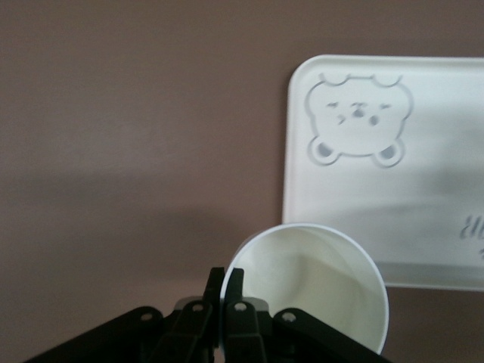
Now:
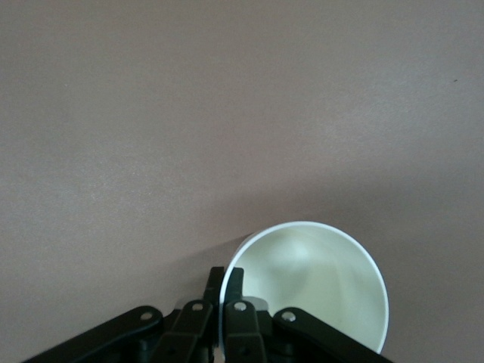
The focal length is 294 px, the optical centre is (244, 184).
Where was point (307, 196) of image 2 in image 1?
[94, 308]
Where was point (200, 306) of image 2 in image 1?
on the gripper
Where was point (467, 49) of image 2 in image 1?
[236, 244]
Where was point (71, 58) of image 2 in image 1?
out of view
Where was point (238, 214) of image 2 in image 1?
[49, 305]
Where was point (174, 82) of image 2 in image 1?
[28, 212]
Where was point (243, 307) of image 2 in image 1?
on the gripper
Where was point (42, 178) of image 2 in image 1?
out of view
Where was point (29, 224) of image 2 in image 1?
out of view
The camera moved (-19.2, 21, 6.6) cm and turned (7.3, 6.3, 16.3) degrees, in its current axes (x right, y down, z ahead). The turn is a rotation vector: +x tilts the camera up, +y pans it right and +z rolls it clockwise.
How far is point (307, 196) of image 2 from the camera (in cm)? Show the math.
Same point in image 1: (94, 308)
Lens distortion: small
With the camera's turn undone = (94, 308) rotated by (-7.3, -6.3, -16.3) degrees = (91, 413)
Parallax in y = 413 − 196 = 217 px
Pixels from centre = 413 − 184 = 229 px
Depth = (focal length × move down − pixels from centre × move ahead) / parallax = (294 × 21 − 229 × 6.6) / 217 = (6174 − 1511.4) / 217 = 4662.6 / 217 = 21.5 cm
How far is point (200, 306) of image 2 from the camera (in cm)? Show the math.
Same point in image 1: it moves with the camera, so can't triangulate
Depth ≈ 11.9 cm
